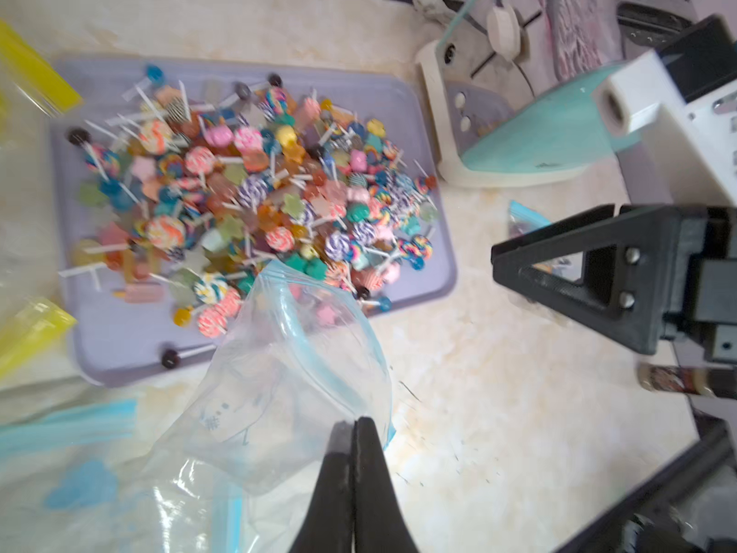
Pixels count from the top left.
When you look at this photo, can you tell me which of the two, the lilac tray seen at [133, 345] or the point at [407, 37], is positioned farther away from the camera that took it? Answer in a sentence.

The point at [407, 37] lies farther out.

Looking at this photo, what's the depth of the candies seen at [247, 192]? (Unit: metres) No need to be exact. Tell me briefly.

Depth: 0.26 m.

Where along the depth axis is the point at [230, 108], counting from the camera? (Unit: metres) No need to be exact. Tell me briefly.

Estimated at 0.30 m.

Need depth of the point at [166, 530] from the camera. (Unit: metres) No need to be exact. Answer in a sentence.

It's 0.24 m away.

